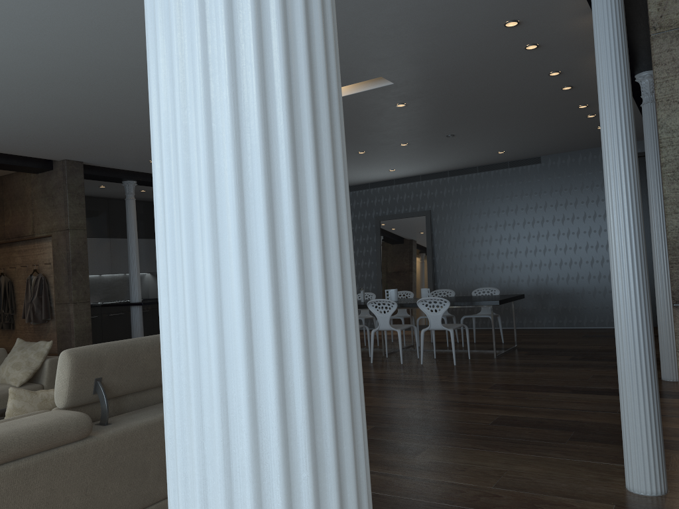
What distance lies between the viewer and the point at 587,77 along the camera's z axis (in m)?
5.92

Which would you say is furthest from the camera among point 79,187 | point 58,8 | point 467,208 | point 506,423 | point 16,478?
point 467,208

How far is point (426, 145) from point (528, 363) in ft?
11.7

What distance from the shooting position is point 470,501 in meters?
2.98

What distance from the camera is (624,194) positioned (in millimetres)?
2967

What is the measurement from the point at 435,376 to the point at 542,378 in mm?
1111

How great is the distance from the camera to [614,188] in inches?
118

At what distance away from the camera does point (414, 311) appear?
37.2ft

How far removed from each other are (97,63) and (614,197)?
3947 millimetres

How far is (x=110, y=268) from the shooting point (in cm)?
1167

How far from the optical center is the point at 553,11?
14.0ft

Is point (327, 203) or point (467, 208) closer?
point (327, 203)

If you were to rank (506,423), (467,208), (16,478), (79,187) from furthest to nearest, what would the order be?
1. (467,208)
2. (79,187)
3. (506,423)
4. (16,478)

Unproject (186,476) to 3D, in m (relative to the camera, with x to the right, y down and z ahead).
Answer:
(-0.12, 0.17, 0.46)

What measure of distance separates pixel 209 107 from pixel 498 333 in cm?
997

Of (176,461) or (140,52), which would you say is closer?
(176,461)

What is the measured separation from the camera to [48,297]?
8470mm

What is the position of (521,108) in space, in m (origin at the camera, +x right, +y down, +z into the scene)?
(2.15, -1.73, 6.94)

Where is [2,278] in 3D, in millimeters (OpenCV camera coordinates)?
(-5173, 372, 9040)

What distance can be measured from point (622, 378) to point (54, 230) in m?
7.58

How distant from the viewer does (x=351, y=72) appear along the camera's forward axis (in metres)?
5.31

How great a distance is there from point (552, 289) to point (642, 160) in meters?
2.54

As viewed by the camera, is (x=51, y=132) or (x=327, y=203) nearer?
(x=327, y=203)
